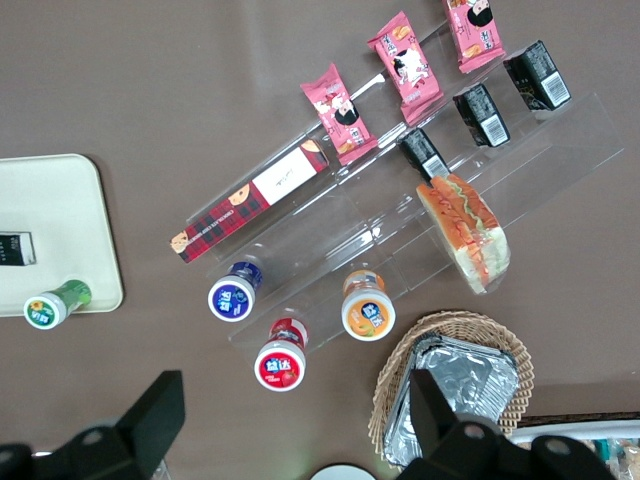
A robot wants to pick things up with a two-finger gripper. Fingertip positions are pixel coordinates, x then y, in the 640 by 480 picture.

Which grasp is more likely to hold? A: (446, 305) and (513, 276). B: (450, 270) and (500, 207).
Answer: B

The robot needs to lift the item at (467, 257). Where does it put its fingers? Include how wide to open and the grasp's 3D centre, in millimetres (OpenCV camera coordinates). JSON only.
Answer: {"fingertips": [[446, 272], [515, 237]], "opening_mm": 75, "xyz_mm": [157, 15, 386]}

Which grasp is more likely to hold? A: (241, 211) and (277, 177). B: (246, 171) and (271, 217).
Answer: B

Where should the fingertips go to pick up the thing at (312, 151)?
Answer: [[238, 182], [264, 218]]

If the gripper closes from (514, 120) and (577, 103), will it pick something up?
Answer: Yes

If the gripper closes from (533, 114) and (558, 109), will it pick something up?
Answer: No

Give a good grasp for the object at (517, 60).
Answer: [[503, 91], [568, 81]]

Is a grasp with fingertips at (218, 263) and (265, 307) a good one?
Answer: Yes

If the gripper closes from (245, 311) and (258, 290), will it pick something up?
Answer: No

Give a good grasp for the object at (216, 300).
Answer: [[212, 275], [261, 308]]

